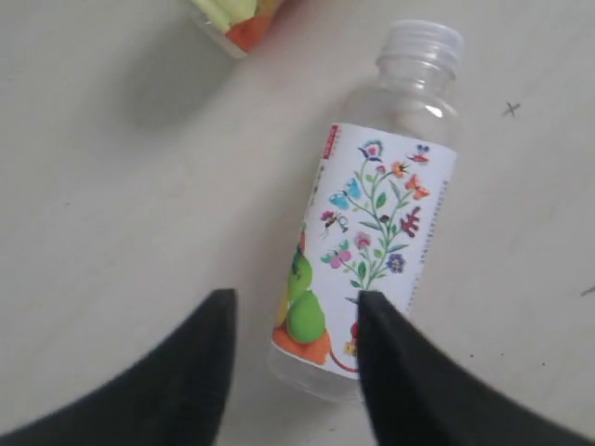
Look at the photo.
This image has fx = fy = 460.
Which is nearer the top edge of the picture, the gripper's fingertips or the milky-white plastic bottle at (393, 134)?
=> The milky-white plastic bottle at (393, 134).
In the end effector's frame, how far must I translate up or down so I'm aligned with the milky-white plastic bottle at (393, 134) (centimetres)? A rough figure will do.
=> Up 3cm.
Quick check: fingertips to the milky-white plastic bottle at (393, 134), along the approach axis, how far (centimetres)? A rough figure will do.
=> 10cm.
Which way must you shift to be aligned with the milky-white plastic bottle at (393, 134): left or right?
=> Right.
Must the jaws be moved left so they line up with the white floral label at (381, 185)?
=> No.
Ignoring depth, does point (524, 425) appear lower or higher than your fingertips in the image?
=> Lower.
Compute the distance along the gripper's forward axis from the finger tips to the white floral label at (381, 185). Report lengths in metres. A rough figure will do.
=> 0.09m.
